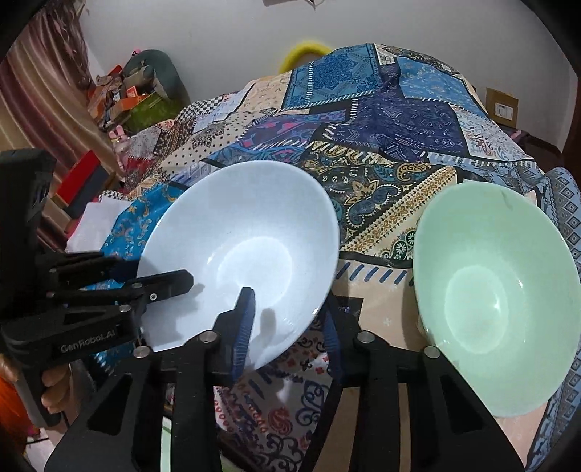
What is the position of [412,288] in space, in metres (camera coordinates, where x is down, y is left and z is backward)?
(0.031, -0.083, -0.126)

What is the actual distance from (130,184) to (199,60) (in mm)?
1033

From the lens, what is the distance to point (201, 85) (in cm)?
122.5

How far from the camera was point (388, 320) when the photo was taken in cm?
11.9

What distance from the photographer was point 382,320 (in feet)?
0.396

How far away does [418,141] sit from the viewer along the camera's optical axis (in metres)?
0.238

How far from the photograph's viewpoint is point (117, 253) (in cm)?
24.9

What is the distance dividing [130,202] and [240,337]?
2.004 feet

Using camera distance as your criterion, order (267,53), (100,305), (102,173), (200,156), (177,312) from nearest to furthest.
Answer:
(100,305) < (177,312) < (200,156) < (102,173) < (267,53)

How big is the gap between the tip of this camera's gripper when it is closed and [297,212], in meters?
0.058

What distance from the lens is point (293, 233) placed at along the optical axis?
0.506 ft

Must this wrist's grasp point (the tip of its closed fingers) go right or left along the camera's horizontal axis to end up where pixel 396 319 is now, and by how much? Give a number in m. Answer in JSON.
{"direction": "right", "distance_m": 0.068}

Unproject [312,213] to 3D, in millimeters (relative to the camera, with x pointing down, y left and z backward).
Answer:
(-17, -17, -134)

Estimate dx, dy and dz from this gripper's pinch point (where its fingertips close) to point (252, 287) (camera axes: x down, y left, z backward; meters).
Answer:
(-0.004, 0.023, -0.027)

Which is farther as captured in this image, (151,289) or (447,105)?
(447,105)

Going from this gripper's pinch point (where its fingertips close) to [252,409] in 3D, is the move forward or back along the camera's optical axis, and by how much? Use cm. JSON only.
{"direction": "back", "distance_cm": 2.5}

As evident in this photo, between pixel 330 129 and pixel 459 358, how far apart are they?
10.92 inches

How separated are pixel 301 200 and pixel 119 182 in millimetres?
1005

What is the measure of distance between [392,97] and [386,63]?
16.1 cm

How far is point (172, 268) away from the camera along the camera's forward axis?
0.535 ft

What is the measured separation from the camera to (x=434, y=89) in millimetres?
303

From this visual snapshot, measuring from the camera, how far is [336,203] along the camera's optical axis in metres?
0.165

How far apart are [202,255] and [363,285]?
0.125 metres

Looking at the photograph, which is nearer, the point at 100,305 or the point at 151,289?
the point at 100,305

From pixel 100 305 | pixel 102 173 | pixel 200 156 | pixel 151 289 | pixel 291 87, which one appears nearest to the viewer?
pixel 100 305

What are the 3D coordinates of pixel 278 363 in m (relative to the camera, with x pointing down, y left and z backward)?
(0.072, 0.003, -0.119)

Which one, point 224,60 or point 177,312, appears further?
point 224,60
